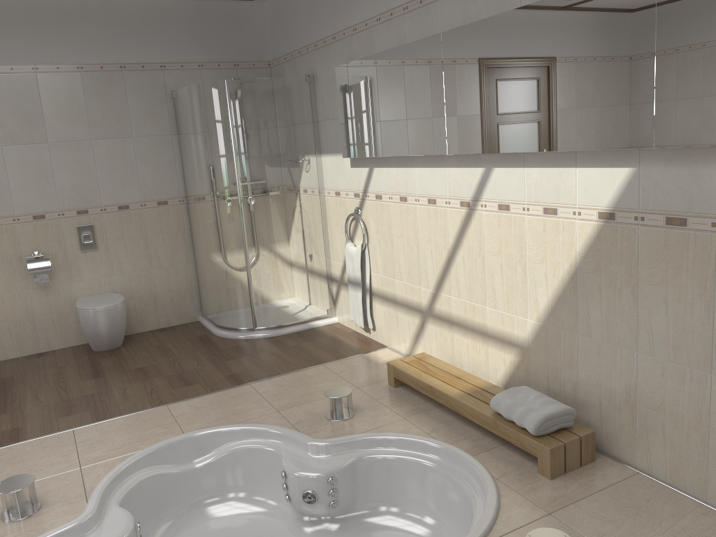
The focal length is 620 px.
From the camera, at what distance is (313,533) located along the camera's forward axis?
9.56ft

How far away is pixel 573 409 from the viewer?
2.63 metres

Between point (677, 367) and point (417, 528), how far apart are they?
1.36 m

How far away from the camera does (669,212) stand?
7.32 ft

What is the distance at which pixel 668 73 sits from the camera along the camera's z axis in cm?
206

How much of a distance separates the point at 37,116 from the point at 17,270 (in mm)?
1155

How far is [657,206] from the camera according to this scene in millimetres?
2268

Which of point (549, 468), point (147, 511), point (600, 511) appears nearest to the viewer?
point (600, 511)

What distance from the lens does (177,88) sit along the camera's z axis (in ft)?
16.4

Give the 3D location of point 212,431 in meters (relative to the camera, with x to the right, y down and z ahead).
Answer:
(-0.75, 0.84, 3.17)

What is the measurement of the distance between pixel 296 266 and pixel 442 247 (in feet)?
5.13

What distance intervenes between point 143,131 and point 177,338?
1.66 metres

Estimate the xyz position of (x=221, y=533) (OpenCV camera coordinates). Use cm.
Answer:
(-66, 128, 300)

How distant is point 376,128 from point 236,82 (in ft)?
4.03

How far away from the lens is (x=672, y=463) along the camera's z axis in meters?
2.39

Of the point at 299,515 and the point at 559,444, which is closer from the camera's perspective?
the point at 559,444

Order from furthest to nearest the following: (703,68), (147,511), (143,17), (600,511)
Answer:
(143,17), (147,511), (600,511), (703,68)

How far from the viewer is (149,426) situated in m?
3.32

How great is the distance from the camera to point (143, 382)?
3979 millimetres

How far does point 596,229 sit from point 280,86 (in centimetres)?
275

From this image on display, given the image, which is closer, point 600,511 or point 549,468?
point 600,511

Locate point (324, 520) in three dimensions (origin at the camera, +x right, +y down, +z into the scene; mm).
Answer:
(-161, 1195, 2940)

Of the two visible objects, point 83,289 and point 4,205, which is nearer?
point 4,205
